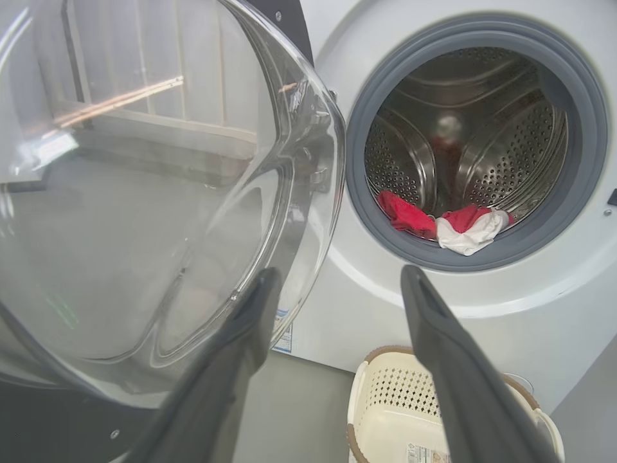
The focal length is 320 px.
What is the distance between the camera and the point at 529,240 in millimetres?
404

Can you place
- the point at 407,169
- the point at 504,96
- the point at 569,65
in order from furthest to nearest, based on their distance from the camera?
the point at 407,169, the point at 504,96, the point at 569,65

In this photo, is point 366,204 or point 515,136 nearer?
point 366,204

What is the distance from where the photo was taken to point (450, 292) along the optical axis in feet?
1.577

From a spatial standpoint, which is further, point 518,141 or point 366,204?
point 518,141

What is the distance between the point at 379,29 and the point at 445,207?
483mm

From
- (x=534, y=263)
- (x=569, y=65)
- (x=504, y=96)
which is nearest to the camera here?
(x=569, y=65)

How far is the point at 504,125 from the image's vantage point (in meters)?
0.601

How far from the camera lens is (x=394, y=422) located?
0.545 metres

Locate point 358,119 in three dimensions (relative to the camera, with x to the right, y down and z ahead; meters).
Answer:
(0.066, -0.148, 0.403)

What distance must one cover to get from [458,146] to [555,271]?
35.4 centimetres

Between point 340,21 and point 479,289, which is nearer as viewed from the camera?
point 340,21

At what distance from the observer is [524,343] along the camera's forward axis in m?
0.457

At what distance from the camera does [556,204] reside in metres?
0.378

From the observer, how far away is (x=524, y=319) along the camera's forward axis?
0.440m

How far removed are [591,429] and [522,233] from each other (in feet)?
1.509

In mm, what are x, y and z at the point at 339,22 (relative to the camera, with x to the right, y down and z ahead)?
(35, -239, 345)

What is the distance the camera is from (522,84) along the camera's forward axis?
550 millimetres

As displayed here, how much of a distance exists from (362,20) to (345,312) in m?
0.435

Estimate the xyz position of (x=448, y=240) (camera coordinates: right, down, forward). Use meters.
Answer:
(0.230, 0.016, 0.494)

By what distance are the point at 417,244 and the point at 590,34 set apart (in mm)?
328

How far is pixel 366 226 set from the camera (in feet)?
1.568

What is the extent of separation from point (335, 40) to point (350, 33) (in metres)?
0.020
